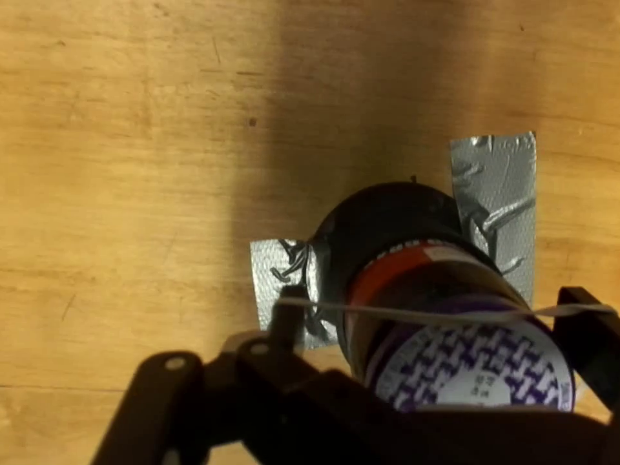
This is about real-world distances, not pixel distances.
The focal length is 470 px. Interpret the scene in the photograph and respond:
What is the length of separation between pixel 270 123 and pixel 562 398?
0.609ft

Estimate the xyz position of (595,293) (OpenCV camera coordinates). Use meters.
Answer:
(0.175, 0.037, 0.280)

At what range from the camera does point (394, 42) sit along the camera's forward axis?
0.243 meters

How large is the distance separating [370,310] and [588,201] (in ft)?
0.567

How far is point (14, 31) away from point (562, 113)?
285 millimetres

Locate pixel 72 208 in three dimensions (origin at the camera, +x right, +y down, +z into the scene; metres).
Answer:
(-0.129, -0.013, 0.267)

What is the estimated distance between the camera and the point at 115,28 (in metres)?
0.243

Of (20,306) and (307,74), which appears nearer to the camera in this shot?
(307,74)

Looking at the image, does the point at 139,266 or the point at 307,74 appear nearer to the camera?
the point at 307,74

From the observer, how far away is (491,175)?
0.853 ft

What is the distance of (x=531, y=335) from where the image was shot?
145mm

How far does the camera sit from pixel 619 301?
0.923ft

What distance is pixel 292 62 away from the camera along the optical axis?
0.246m

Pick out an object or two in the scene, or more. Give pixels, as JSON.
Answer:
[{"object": "thin pale elastic band", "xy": [436, 316]}]

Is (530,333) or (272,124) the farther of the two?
(272,124)

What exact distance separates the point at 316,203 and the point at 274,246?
0.034 m

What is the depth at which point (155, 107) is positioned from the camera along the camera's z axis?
9.95 inches

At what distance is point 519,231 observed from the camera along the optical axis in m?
0.269
